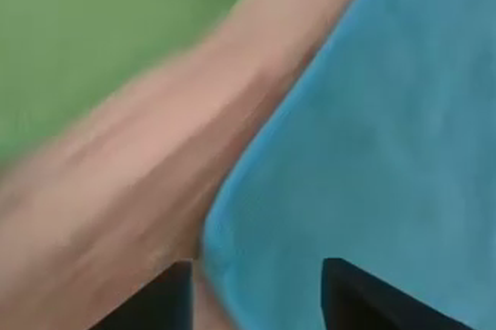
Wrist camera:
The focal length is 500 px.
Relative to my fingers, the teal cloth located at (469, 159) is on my right.
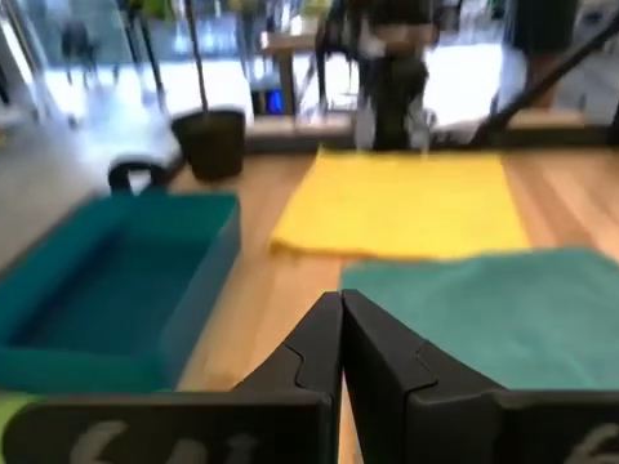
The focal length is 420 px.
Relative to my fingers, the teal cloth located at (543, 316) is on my right.
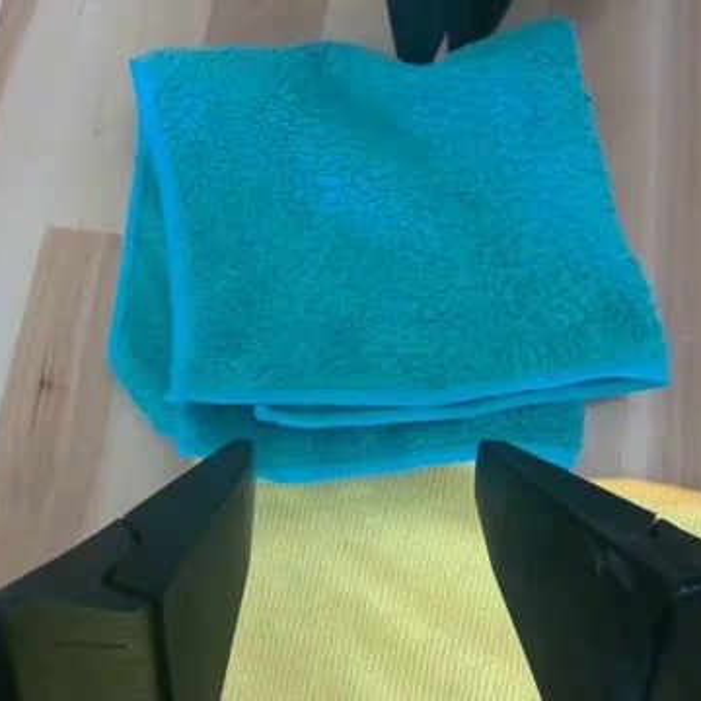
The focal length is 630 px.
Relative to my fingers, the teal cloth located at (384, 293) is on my right.
